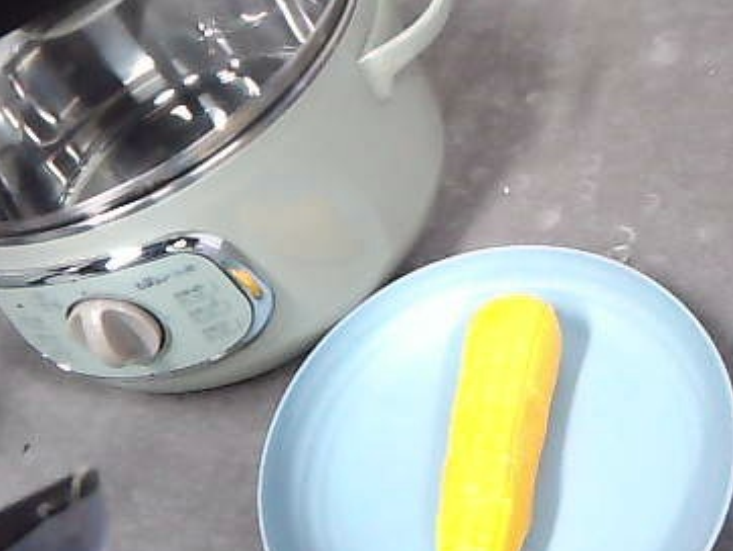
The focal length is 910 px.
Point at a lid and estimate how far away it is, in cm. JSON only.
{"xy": [173, 39], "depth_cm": 51.8}
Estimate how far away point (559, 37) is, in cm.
54.3
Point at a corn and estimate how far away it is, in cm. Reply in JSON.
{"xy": [499, 440], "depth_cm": 34.9}
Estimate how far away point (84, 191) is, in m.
0.50
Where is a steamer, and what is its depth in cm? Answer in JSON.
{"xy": [353, 177], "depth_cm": 39.8}
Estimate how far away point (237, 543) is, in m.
0.41
